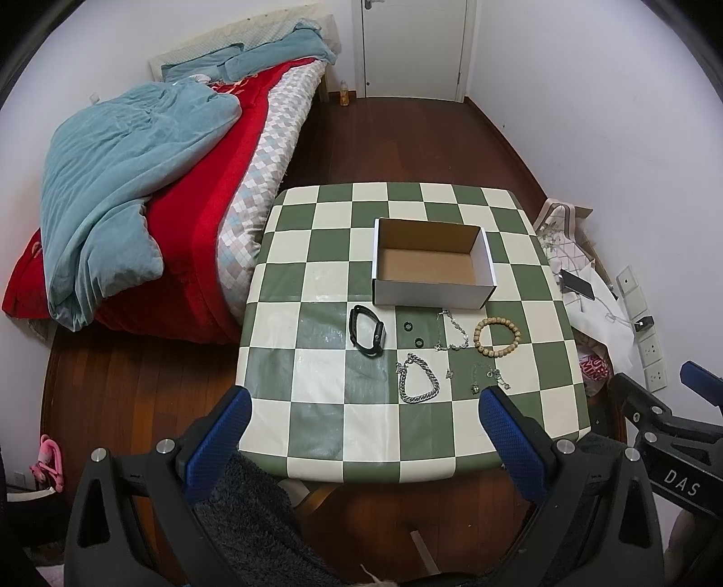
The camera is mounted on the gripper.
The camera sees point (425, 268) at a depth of 0.459m.
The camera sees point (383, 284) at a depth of 0.377m.
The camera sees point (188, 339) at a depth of 0.649m.
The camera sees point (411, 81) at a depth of 1.693m.
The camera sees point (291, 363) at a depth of 0.388m.
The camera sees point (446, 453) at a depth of 0.321m.
